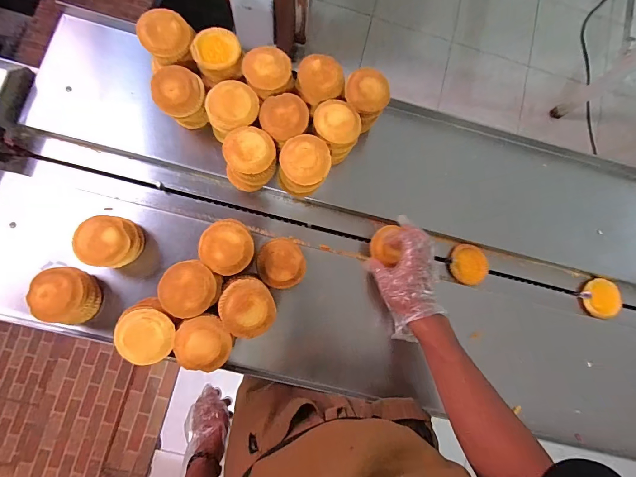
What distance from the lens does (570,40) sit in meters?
1.605

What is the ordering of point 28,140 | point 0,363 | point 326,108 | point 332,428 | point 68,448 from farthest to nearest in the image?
1. point 0,363
2. point 68,448
3. point 28,140
4. point 326,108
5. point 332,428

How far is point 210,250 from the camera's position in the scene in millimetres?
442

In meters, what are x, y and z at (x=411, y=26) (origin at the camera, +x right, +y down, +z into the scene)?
(0.418, -0.948, 1.469)

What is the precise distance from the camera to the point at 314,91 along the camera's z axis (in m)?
0.497

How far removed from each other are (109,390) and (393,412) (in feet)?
4.548

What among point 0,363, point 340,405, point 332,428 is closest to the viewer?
point 332,428

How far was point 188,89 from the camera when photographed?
47.5 cm

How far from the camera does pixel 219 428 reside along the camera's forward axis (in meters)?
0.548

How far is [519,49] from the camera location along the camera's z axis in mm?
1527

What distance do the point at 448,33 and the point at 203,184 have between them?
145.9 cm

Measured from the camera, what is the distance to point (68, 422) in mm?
1316

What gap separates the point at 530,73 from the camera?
4.852 ft

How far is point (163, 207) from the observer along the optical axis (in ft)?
1.777

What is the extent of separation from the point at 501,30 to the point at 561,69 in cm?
34.7

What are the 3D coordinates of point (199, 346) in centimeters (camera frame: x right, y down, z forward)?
(-15.6, 14.2, 43.2)

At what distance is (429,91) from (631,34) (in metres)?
0.705

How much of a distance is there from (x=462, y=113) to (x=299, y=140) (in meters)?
1.384

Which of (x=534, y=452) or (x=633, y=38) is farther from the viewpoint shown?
(x=633, y=38)

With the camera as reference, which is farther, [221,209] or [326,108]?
[221,209]

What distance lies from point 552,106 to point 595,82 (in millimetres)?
195

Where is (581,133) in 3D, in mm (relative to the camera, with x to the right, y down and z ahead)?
(1238, -493, 1546)
